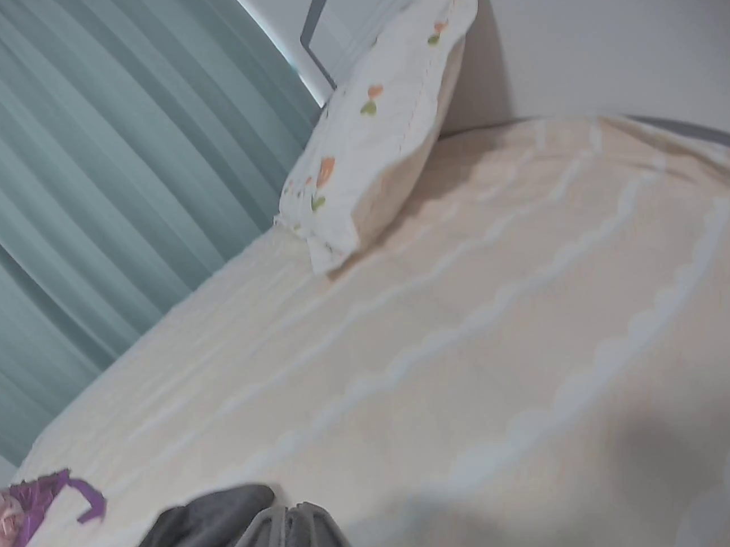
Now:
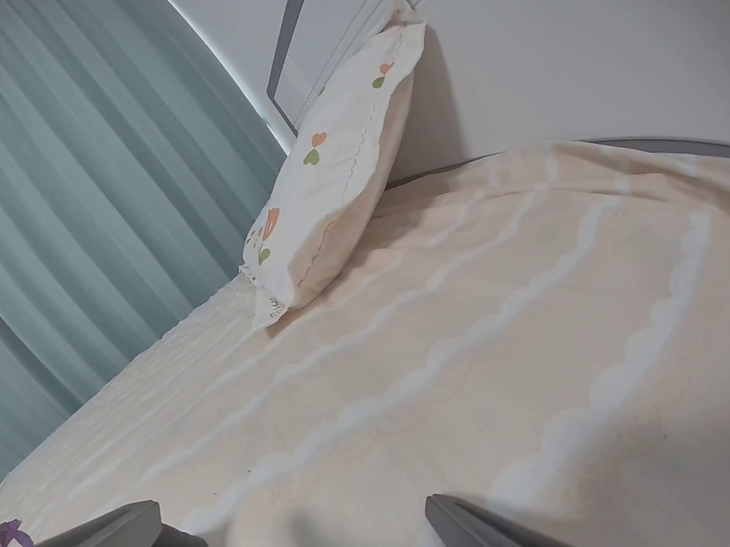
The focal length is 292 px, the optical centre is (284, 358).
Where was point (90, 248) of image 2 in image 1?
[119, 204]
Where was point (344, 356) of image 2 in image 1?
[416, 294]
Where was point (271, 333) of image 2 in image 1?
[331, 276]
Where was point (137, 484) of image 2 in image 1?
[214, 417]
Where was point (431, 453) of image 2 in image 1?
[508, 367]
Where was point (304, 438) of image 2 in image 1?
[391, 361]
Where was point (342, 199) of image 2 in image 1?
[401, 151]
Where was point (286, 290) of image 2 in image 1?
[347, 236]
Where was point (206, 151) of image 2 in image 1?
[235, 101]
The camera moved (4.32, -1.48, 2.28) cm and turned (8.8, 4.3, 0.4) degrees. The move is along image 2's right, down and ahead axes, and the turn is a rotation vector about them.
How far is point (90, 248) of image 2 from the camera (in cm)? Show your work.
Match in image 1: (119, 204)
Lens distortion: too large to triangulate
Depth ≈ 109.8 cm
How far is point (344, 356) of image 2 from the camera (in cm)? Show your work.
Match in image 1: (416, 294)
Lens distortion: too large to triangulate
Depth ≈ 20.0 cm
